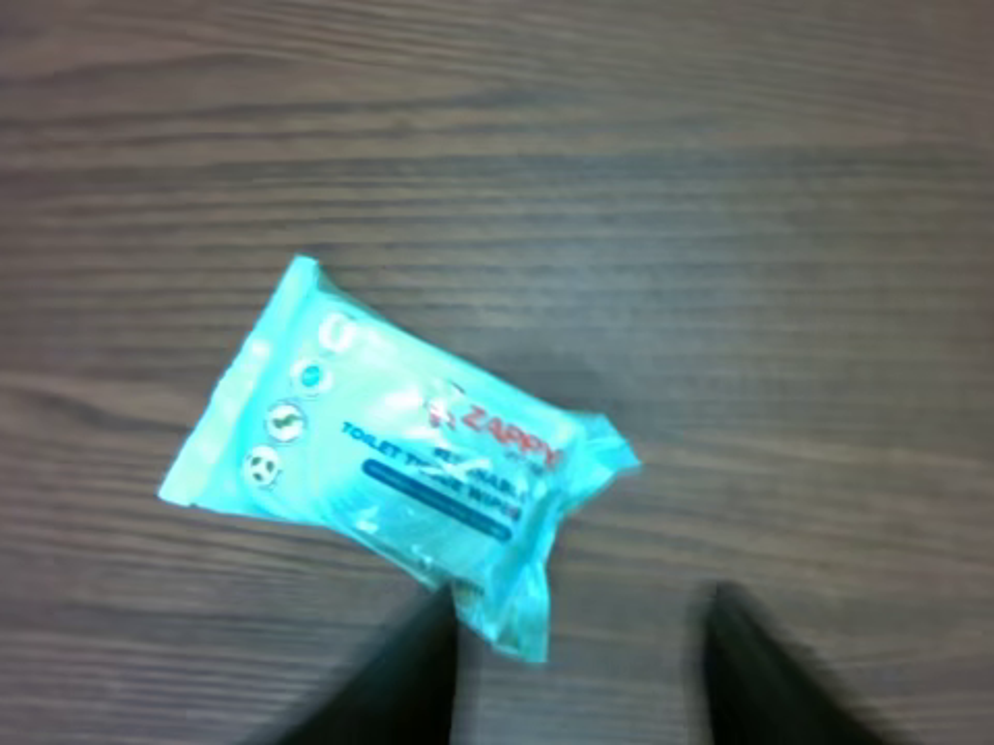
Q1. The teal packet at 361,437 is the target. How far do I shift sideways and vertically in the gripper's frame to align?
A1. The alignment correction needed for the teal packet at 361,437 in the end effector's frame is 0.069 metres left and 0.036 metres down.

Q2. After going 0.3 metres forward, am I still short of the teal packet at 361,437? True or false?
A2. False

